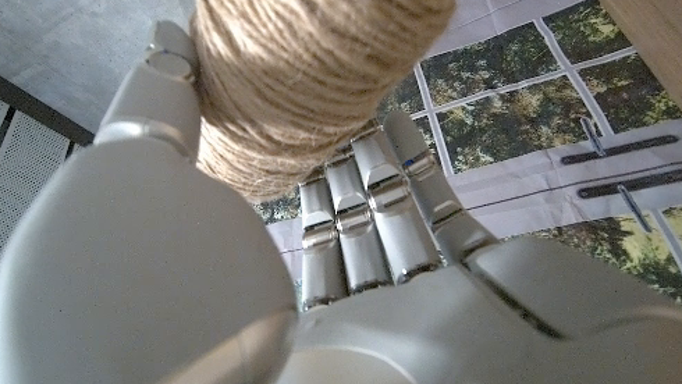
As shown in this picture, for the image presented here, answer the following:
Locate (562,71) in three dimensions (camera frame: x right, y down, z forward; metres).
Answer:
(0.330, -0.164, 0.509)

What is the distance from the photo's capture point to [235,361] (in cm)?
4.6

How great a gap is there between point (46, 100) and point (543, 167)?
1.511m

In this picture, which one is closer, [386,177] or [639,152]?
[386,177]

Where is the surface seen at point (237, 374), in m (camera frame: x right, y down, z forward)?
(-0.016, 0.026, 0.046)

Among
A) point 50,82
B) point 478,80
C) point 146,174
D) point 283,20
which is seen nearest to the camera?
point 146,174

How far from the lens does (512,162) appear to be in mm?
462

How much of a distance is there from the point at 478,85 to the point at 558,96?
11.0cm

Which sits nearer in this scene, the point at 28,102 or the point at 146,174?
the point at 146,174

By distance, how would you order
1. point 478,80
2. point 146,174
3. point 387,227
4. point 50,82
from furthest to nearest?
point 50,82
point 478,80
point 387,227
point 146,174

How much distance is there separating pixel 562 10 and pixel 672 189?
0.314m

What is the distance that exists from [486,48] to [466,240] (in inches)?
22.21

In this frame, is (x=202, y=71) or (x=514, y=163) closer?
(x=202, y=71)

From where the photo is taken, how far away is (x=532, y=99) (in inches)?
19.71

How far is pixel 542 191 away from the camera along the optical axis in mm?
434

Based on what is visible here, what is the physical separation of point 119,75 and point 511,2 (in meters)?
1.180

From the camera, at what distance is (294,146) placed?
103 millimetres

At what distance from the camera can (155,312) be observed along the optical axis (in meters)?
0.043

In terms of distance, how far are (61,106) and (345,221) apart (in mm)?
1462

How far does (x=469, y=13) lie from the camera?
2.022 ft

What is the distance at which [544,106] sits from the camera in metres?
0.490

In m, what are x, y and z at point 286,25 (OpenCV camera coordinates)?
(-0.014, -0.038, 0.079)

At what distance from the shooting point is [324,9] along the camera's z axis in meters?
0.076
